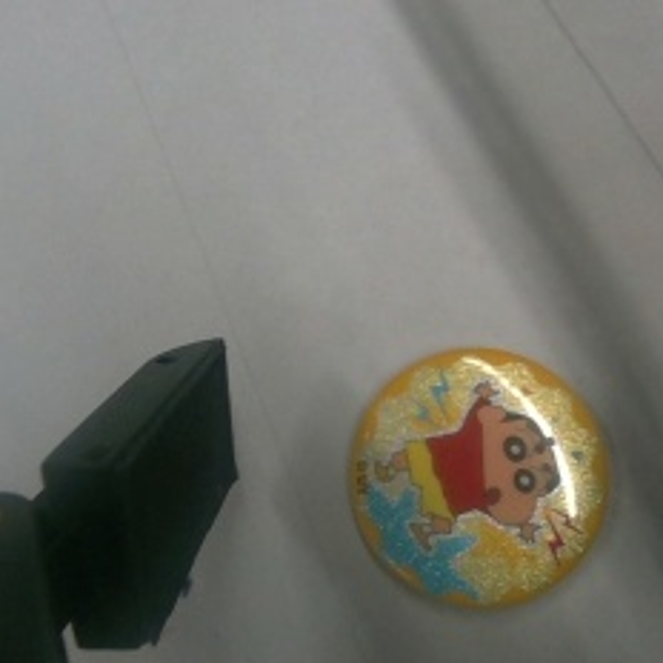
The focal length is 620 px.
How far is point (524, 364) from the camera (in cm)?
11.1
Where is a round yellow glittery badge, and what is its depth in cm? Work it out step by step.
Position in the image: (481, 458)
Endpoints: (350, 477), (607, 477)
Size in pixels = 607 - 350 = 257 px
Physical size ~ 4.4 cm
Distance = focal length * physical size / size in pixels = 620 * 4.4 / 257 = 10.6 cm
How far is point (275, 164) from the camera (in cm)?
13.1
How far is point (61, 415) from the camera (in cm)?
11.8
